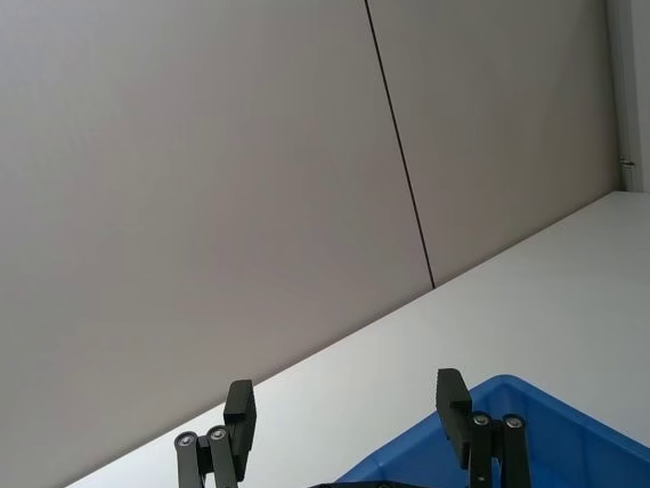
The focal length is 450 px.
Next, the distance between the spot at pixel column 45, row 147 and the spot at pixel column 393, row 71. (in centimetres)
40.6 cm or so.

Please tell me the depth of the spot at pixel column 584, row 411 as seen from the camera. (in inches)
15.1 in or so.

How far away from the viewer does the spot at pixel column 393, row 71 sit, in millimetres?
The depth is 570 mm.

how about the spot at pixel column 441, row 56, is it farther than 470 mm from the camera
yes

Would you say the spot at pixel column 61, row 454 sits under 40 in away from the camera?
yes

